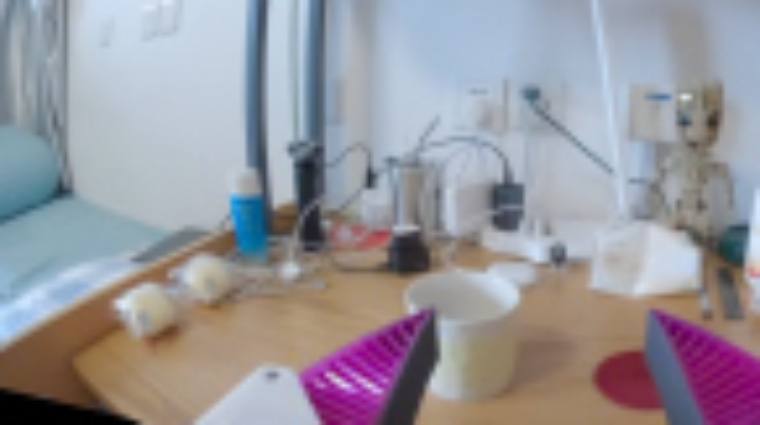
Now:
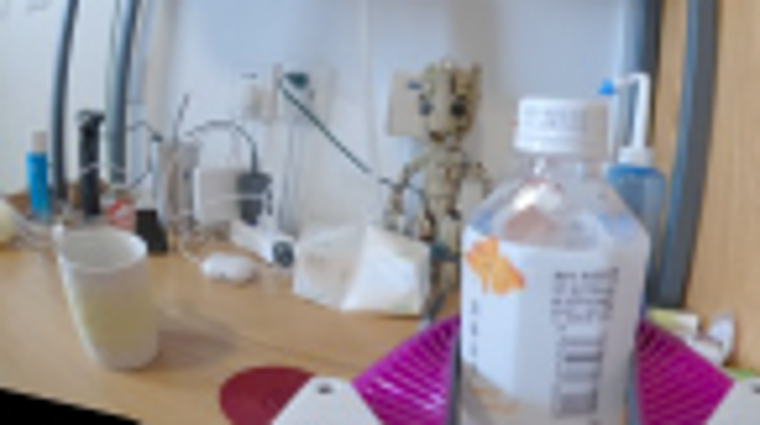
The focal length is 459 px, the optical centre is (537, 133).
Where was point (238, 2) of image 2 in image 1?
[452, 23]
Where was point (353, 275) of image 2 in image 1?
[642, 266]
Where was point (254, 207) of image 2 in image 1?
[514, 216]
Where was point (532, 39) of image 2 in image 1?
[734, 48]
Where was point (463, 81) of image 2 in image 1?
[713, 98]
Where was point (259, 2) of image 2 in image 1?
[476, 23]
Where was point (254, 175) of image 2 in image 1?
[507, 186]
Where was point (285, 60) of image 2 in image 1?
[513, 75]
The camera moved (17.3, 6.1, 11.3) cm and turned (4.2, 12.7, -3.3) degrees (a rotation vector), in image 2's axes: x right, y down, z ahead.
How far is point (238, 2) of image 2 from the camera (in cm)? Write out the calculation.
Same point in image 1: (452, 23)
Lens distortion: too large to triangulate
Estimated depth ≈ 56.8 cm
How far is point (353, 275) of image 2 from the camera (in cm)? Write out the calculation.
Same point in image 1: (642, 266)
Lens distortion: too large to triangulate
Estimated depth ≈ 39.6 cm
